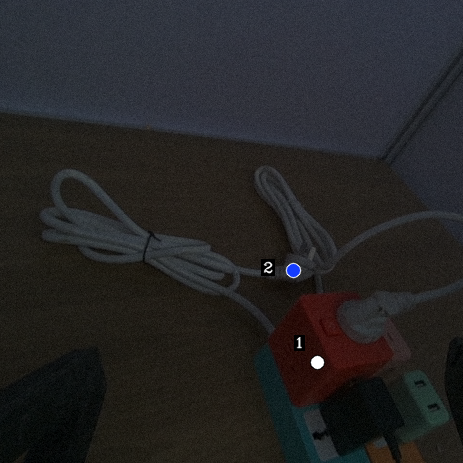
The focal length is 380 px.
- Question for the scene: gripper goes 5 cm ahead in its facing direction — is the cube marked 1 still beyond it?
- yes
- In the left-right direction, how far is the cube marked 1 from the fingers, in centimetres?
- right: 2.9 cm
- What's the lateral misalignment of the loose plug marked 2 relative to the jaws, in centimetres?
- right: 2.1 cm
